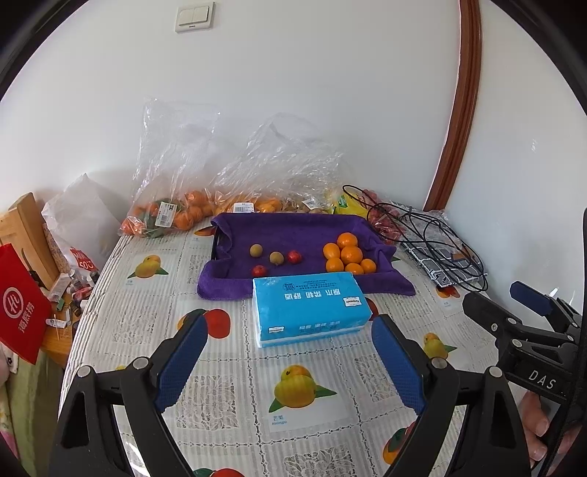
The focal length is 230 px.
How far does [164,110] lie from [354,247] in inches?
17.45

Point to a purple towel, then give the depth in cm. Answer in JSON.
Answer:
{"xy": [305, 231], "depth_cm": 51.6}

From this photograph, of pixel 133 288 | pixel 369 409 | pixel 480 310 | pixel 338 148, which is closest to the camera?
pixel 480 310

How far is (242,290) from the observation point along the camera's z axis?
1.104 feet

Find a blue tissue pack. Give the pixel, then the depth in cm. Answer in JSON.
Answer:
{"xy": [312, 308], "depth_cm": 28.3}

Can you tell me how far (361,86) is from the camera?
1.459ft

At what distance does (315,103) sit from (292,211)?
0.939 ft

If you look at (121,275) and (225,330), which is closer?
(225,330)

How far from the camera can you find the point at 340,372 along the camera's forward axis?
0.896 ft

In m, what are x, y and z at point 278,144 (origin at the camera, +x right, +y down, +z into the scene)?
(-0.025, -0.233, 0.437)

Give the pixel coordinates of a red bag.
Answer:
[22,305]

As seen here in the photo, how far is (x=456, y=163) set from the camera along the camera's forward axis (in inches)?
22.30

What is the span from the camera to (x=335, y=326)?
11.36 inches

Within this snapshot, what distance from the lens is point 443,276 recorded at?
419mm

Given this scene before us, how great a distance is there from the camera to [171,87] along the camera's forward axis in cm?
36.6

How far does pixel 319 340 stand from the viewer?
12.24 inches

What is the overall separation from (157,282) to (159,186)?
183mm

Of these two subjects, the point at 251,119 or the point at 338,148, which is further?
the point at 338,148

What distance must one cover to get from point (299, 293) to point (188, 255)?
0.813 feet

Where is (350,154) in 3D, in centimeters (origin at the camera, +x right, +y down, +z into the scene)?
(16.9, -28.0, 57.1)
